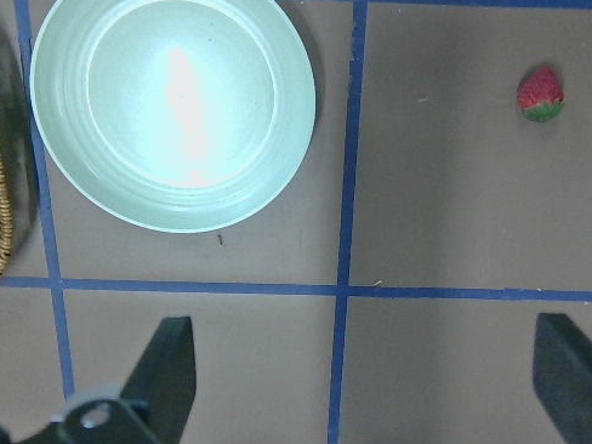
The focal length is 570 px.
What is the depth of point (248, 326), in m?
0.488
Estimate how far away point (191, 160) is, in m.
0.427
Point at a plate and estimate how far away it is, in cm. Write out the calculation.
Location: (174, 92)
Edges: (43, 26), (302, 156)
Span in pixels = √((302 - 43)² + (156 - 26)²) = 290 px
Actual span ≈ 19.4 cm
Distance = focal length × actual span / span in pixels = 570 × 19.4 / 290 = 38.1 cm
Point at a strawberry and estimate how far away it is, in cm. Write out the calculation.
Location: (540, 94)
Edges: (520, 109), (560, 83)
Span in pixels = √((560 - 520)² + (109 - 83)²) = 48 px
Actual span ≈ 3.2 cm
Distance = focal length × actual span / span in pixels = 570 × 3.2 / 48 = 38.0 cm
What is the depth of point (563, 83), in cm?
42.0
